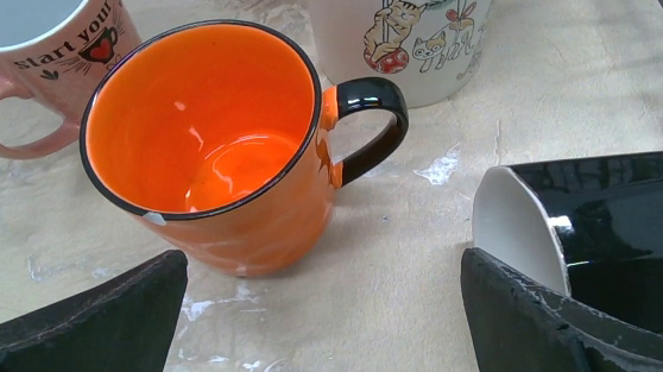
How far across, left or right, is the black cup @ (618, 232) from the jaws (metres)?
0.090 metres to the right to line up with the black cup @ (618, 232).

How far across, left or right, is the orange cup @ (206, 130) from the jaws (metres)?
0.063 metres to the left to line up with the orange cup @ (206, 130).

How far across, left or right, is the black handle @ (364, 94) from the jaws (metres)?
0.015 metres to the right to line up with the black handle @ (364, 94).

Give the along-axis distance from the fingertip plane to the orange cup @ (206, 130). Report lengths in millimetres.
The orange cup @ (206, 130): 95 millimetres.

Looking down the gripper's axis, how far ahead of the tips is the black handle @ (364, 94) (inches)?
2.5 inches more.

